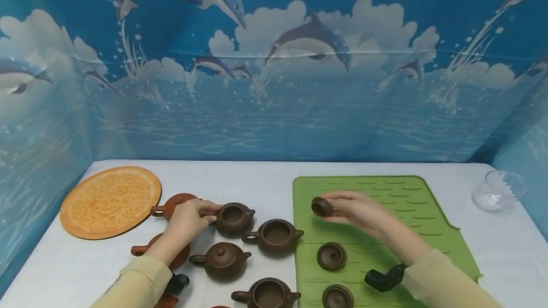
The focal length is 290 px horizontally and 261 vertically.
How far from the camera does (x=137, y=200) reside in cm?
64.7

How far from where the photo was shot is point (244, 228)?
0.553 meters

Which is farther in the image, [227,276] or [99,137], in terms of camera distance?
[99,137]

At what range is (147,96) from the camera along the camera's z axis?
1.980ft

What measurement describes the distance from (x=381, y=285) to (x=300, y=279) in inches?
5.49

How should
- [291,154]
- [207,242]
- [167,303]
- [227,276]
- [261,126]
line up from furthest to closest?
1. [291,154]
2. [261,126]
3. [207,242]
4. [227,276]
5. [167,303]

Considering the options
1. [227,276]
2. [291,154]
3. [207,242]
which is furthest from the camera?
[291,154]

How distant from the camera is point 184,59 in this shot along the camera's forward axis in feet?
1.742

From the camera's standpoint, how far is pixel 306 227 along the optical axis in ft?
1.916

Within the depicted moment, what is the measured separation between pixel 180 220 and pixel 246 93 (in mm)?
293

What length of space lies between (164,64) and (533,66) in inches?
25.62

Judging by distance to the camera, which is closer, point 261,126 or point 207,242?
point 207,242

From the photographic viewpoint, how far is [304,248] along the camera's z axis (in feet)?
1.789

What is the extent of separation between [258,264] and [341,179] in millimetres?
312

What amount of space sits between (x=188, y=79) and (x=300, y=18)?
23.8 cm

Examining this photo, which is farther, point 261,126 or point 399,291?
point 261,126

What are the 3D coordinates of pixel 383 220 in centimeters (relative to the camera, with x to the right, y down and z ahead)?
(16.7, 11.3, 43.6)

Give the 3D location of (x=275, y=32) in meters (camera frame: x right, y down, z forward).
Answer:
(0.003, -0.216, 0.479)

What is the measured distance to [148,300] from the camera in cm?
37.6

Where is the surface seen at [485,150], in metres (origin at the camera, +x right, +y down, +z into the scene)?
(0.539, -0.010, 0.744)

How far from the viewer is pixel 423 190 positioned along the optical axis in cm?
64.4

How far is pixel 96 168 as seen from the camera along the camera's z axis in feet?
2.393

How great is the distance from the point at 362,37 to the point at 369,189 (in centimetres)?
34.3
